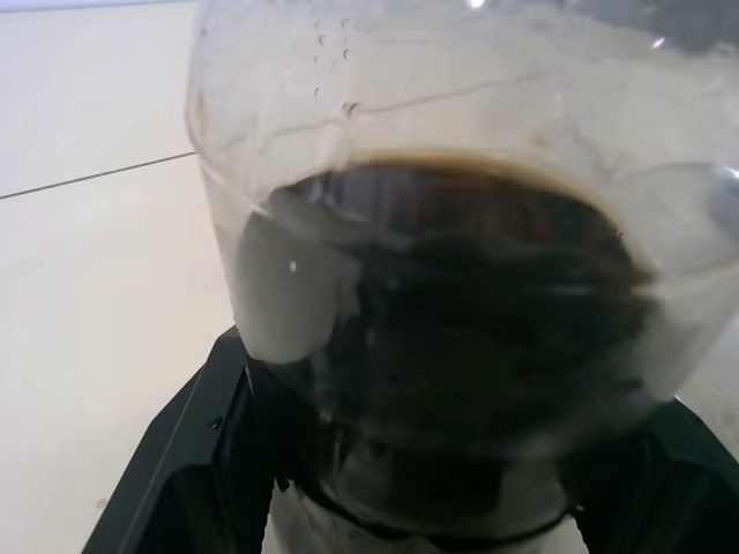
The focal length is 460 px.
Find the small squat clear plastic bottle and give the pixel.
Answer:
(440, 289)

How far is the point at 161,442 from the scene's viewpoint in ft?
0.20

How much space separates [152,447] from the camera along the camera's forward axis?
2.43 inches

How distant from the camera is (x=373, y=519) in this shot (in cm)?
6.9

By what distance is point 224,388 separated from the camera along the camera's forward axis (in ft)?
0.22

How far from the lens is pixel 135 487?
58 mm

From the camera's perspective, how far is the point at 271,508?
8.1 cm

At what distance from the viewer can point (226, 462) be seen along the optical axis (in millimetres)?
61

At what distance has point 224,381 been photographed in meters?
0.07
